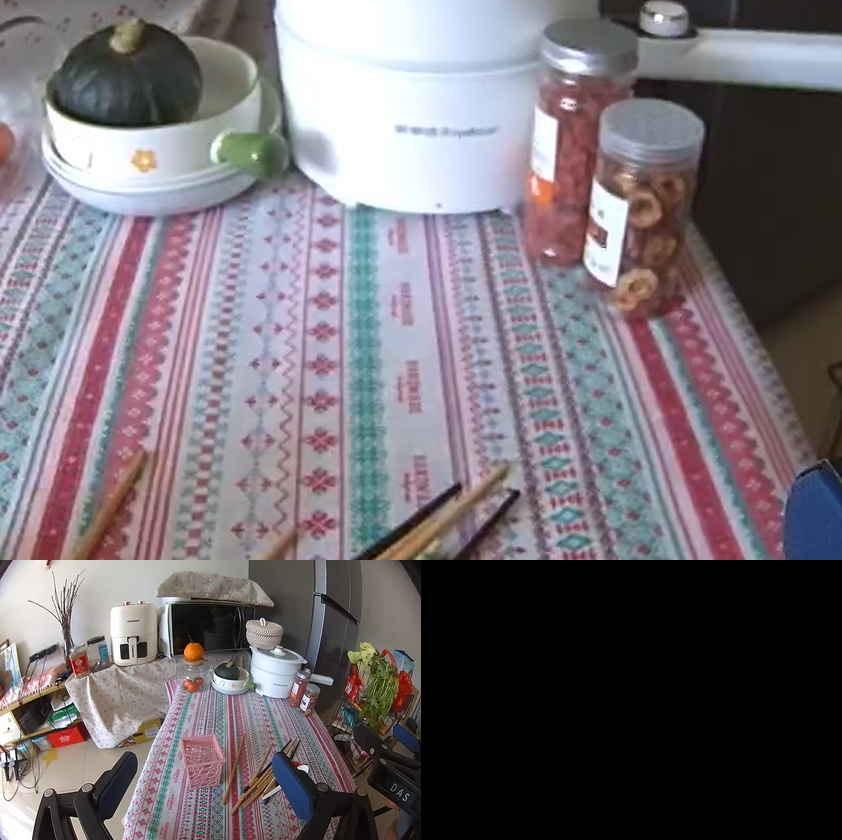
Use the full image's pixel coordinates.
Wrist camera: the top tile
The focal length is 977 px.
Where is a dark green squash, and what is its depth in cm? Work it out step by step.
Position in the image: (127, 75)
Endpoints: (53, 75), (201, 75)
Size in the image = 201 - 53 = 148 px
Real size ≈ 10.4 cm
Distance from the camera = focal length × real size / size in the image = 977 × 10.4 / 148 = 68.7 cm
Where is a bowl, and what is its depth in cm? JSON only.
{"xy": [167, 147], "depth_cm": 62.0}
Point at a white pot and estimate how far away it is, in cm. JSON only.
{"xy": [436, 55], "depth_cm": 58.5}
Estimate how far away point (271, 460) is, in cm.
46.9
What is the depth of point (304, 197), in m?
0.684
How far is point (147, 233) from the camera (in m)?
0.642
